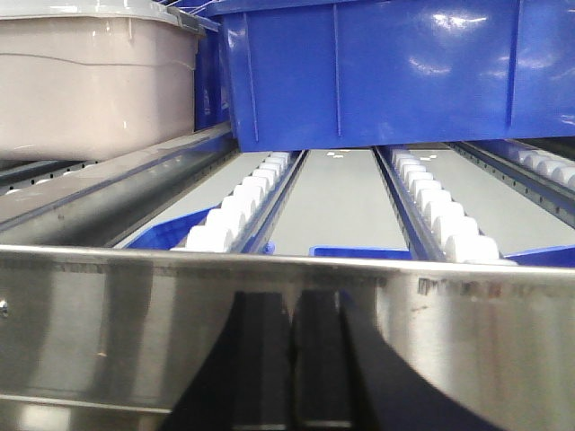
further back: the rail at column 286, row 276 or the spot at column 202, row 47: spot at column 202, row 47
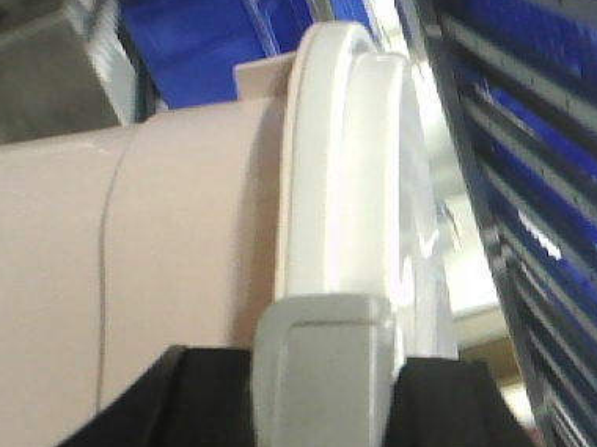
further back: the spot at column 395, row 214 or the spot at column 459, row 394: spot at column 395, row 214
